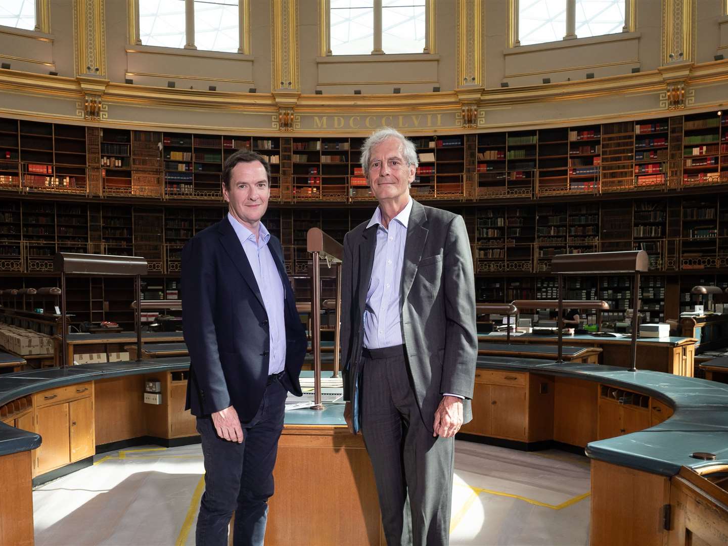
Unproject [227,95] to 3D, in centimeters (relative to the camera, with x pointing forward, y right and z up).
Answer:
(1183, -283, 366)

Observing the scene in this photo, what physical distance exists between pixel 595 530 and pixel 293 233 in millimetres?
10589

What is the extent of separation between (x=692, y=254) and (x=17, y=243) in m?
12.6

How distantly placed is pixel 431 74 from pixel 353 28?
6.79 ft

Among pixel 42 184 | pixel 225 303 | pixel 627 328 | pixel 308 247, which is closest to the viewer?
pixel 225 303

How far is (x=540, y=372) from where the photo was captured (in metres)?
4.07

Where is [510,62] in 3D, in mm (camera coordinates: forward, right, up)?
(12165, 3068, 4410)

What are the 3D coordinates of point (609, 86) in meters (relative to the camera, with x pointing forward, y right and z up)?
(11.32, 4.77, 3.62)

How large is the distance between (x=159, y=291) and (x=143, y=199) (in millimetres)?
1884

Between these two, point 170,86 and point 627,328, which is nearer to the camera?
point 627,328

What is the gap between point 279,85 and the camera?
1221 cm

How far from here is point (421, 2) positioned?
41.4ft

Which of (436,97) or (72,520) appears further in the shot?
(436,97)

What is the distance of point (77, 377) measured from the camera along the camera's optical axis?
357 cm

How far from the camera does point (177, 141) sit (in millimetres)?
11753

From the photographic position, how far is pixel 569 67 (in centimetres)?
1183

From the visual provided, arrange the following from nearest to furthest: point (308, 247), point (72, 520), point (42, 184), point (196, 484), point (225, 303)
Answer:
point (225, 303), point (308, 247), point (72, 520), point (196, 484), point (42, 184)

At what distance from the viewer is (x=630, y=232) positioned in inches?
444

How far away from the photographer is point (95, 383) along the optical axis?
4.01m

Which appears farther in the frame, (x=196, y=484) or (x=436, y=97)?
(x=436, y=97)

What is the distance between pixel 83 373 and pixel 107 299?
8.37m

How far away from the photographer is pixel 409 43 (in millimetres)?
12687

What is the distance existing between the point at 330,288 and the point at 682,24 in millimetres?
8456
